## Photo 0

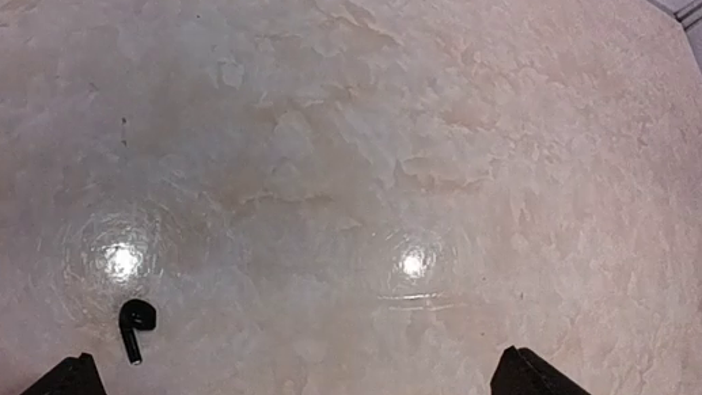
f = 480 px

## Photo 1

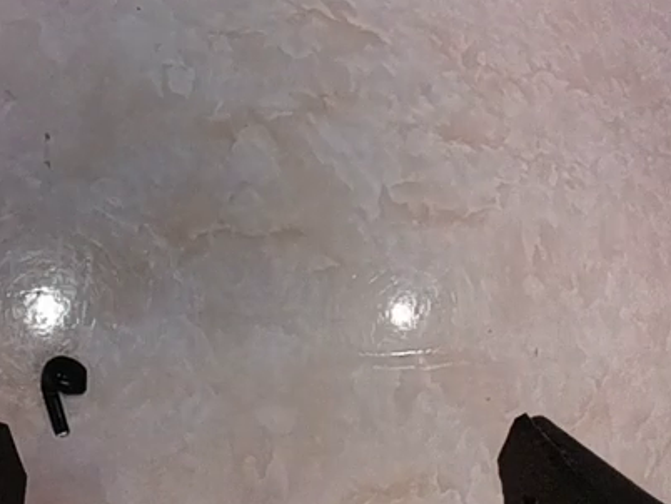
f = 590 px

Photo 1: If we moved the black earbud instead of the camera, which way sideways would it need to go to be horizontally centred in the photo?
Right.
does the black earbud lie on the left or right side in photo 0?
Left.
